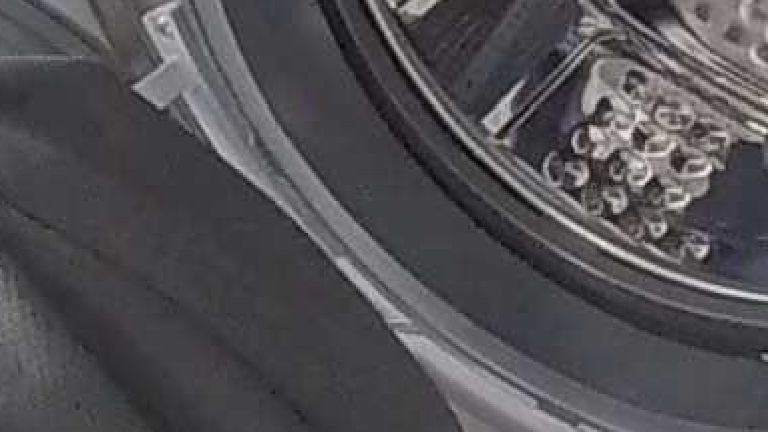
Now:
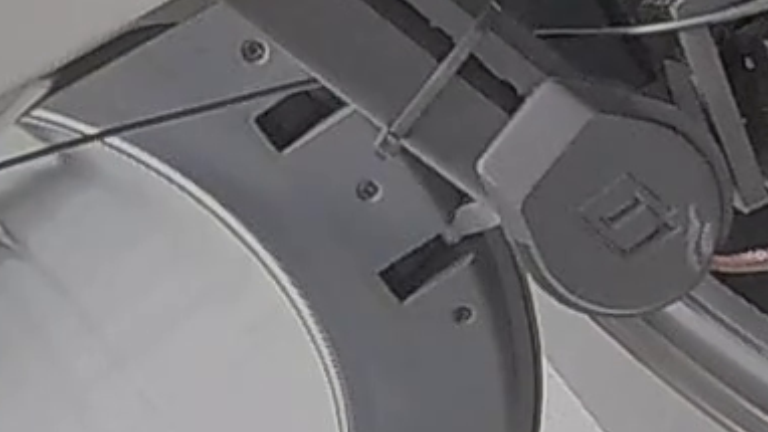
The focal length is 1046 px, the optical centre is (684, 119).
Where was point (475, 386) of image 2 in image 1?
hidden
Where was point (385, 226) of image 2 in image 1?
hidden
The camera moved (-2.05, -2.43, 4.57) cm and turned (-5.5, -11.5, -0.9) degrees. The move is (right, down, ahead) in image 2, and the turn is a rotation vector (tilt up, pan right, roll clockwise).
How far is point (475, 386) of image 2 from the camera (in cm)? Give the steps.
Match in image 1: hidden, so can't triangulate
Depth by eye ≈ 42.9 cm
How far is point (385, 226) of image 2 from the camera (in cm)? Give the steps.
Match in image 1: hidden, so can't triangulate
Depth by eye ≈ 39.8 cm
